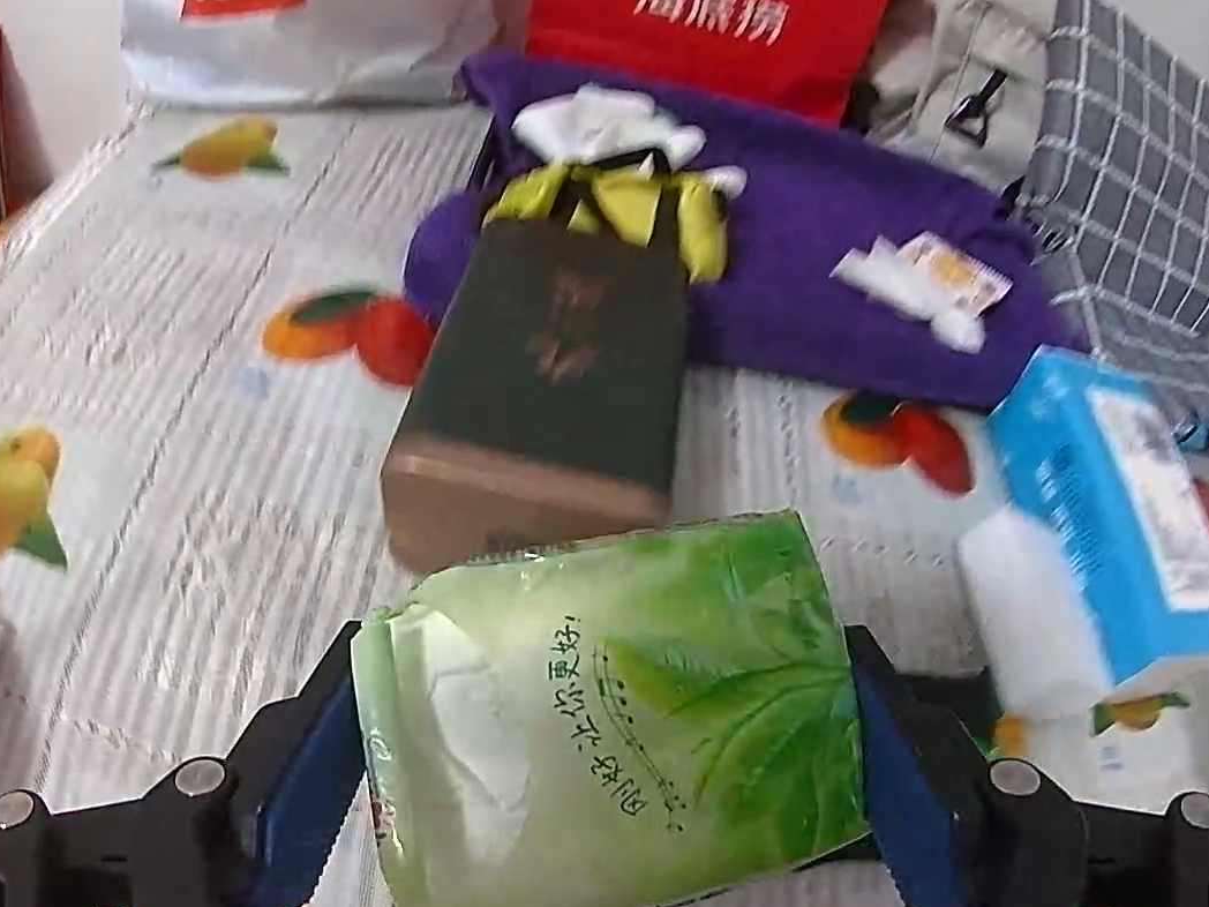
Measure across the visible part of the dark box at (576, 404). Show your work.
Real span ≈ 7.6 cm
Endpoints: (414, 389), (677, 414)
Span in the image = sqrt((677 - 414)^2 + (414 - 389)^2) = 264 px
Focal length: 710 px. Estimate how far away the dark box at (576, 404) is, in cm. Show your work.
Depth = focal length * real span / span in the image = 710 * 7.6 / 264 = 20.4 cm
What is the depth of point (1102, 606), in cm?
22.9
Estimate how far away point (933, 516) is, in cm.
28.7
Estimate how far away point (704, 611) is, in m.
0.099
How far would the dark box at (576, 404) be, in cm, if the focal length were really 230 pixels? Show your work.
Depth = focal length * real span / span in the image = 230 * 7.6 / 264 = 6.6 cm
